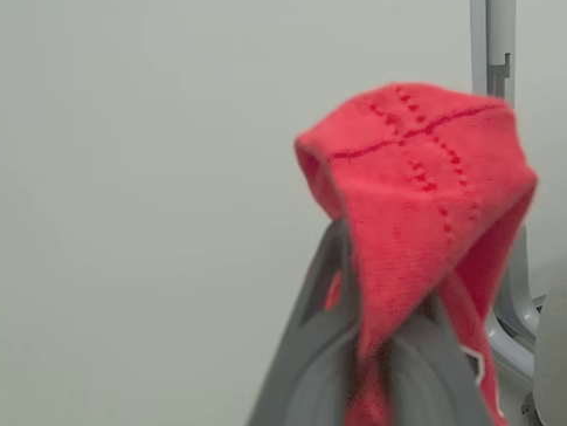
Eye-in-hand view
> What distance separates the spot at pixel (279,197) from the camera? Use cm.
I'd estimate 70.5 cm.
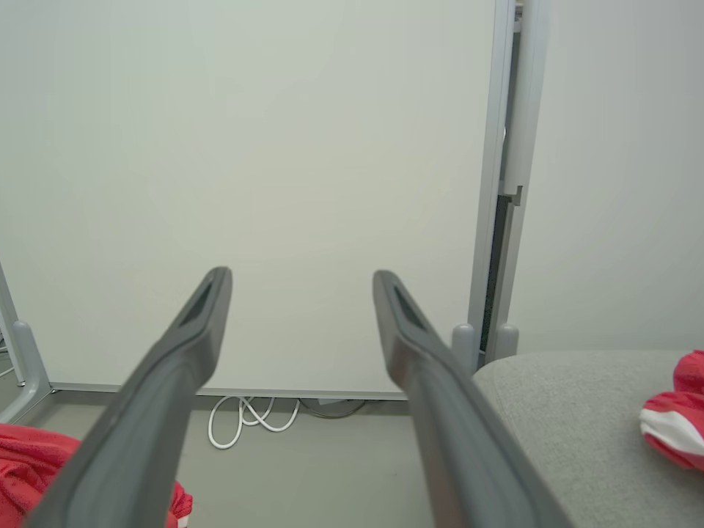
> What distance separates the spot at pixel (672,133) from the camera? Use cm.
I'd estimate 60.5 cm.
